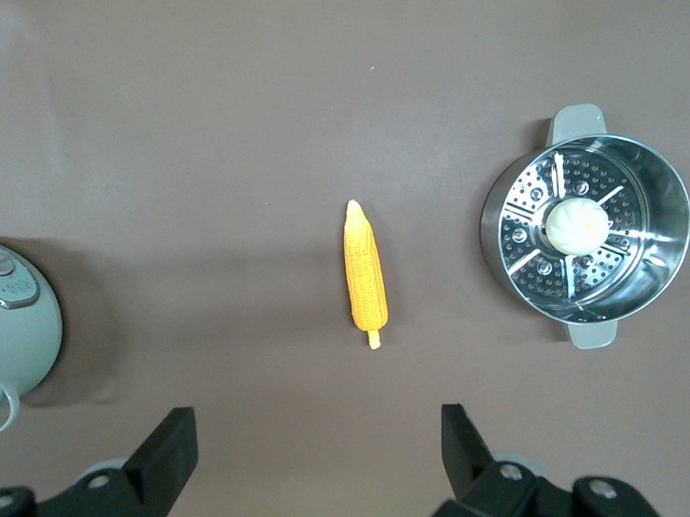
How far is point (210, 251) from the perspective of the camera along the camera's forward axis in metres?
0.604

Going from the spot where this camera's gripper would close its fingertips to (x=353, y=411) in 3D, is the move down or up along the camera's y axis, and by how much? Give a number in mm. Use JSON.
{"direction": "down", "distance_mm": 170}

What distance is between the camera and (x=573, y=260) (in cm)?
58.5

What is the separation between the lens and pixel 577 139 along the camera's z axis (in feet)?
1.646

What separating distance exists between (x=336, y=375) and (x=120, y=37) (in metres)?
0.565

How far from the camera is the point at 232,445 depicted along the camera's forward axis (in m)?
0.644

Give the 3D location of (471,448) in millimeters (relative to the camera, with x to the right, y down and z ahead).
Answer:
(35, 53, 117)

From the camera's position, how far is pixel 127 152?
58.7 centimetres

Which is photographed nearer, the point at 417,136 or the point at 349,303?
the point at 417,136

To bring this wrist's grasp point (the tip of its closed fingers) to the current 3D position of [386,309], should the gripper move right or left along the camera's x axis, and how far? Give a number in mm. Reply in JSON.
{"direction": "right", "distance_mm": 64}

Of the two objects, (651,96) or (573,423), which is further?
(573,423)

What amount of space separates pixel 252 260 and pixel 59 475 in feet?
1.558

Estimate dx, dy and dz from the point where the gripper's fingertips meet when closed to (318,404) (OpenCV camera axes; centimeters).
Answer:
(-3.3, 15.9, 46.7)

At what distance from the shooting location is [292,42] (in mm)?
560

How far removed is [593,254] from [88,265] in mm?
729

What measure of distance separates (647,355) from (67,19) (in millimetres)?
947

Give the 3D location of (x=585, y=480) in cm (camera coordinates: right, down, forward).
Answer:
(5.7, 5.3, 9.9)

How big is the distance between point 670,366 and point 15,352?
89.8 centimetres

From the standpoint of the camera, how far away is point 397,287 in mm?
603

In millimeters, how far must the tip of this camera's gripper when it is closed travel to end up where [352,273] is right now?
398

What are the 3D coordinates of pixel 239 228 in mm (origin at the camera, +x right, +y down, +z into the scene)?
(-154, -45, 598)

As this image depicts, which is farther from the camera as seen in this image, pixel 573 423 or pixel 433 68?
pixel 573 423

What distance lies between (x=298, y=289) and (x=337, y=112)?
10.02 inches

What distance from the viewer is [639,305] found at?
0.536m

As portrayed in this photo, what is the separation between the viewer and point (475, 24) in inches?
21.64
